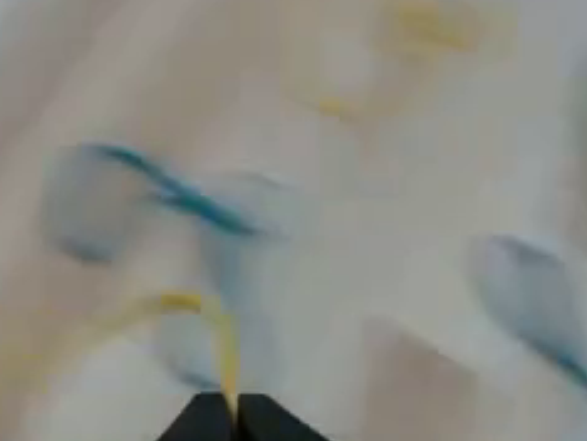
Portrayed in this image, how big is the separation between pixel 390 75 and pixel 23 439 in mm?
203

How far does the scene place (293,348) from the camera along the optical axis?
0.883 feet

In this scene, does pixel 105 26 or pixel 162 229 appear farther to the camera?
pixel 105 26

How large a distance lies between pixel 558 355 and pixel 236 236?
0.131m

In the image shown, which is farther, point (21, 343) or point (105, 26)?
point (105, 26)

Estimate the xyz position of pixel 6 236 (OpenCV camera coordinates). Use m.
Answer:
(-0.090, 0.005, 0.242)

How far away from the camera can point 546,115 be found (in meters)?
0.363

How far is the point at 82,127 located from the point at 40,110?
1.5 centimetres

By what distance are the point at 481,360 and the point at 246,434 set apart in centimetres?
22.1

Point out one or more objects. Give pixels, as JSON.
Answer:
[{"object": "thin yellow rubber band", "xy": [174, 303]}]

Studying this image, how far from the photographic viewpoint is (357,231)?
0.981 ft

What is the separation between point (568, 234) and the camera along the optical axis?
34.1 centimetres

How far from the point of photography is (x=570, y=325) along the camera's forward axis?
322 millimetres

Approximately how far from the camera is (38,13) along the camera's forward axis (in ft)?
0.918

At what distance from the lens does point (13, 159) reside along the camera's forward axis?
25.4 cm

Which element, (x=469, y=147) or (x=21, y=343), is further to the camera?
(x=469, y=147)

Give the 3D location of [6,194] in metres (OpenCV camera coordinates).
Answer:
(-0.092, -0.009, 0.248)

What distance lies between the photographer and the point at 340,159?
0.309 meters
